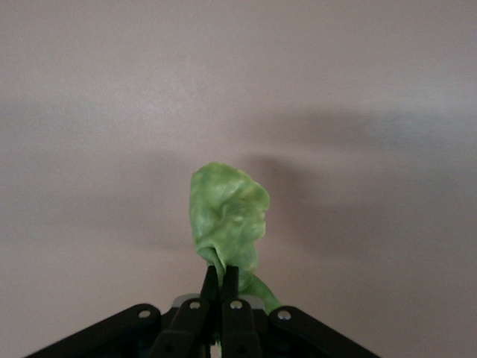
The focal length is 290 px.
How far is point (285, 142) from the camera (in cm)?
27.8
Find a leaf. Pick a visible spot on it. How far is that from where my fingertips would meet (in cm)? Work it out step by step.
Where the fingertips would meet: at (222, 291), depth ≈ 16.4 cm
Leaf: at (225, 216), depth ≈ 16.1 cm
Ahead = object depth − fingertip depth = 16.1 − 16.4 = -0.3 cm
Right of the fingertips ≈ 0.2 cm
Down from the fingertips ≈ -4.3 cm
Distance = √(ahead² + right² + down²) = √((-0.3)² + 0.2² + (-4.3)²) = 4.3 cm
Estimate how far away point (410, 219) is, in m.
0.290
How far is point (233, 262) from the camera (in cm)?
15.3
